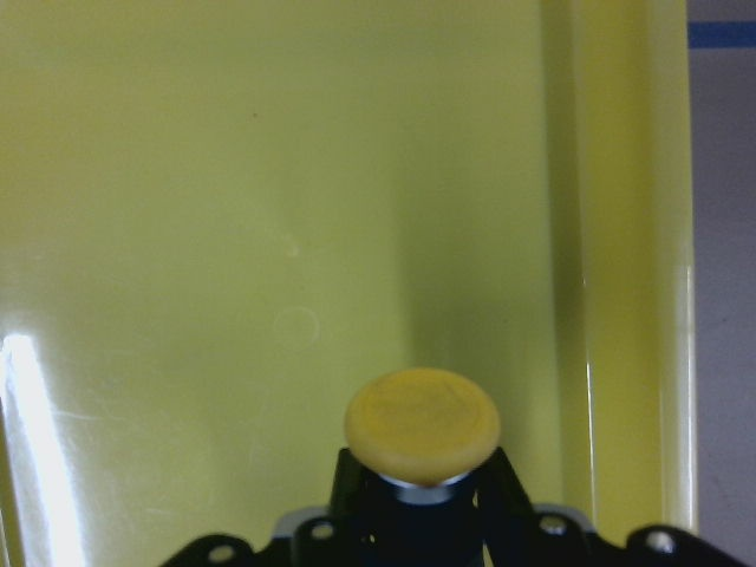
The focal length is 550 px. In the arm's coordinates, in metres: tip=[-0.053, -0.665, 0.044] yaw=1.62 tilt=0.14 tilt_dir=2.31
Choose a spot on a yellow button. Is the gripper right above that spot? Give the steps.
Yellow button: at (421, 425)
Going straight down, the gripper lands at: (420, 481)
Gap right in the image: about -0.004 m
Gap up in the image: about 0.022 m
Image right, in the arm's axes = (cos(yaw), sin(yaw)) = (cos(1.62), sin(1.62)) = (-0.049, 0.999)
Image up, in the arm's axes = (-sin(yaw), cos(yaw)) = (-0.999, -0.049)
Move = gap right * image right + gap up * image up = -0.004 * (-0.049, 0.999) + 0.022 * (-0.999, -0.049) = (-0.022, -0.005) m
Goal = tip + move = (-0.053, -0.665) + (-0.022, -0.005) = (-0.075, -0.670) m
Length of the move = sqrt((-0.022)^2 + (-0.005)^2) = 0.023 m
Lined up (within 0.02 m)? 0.023 >= 0.02, so no
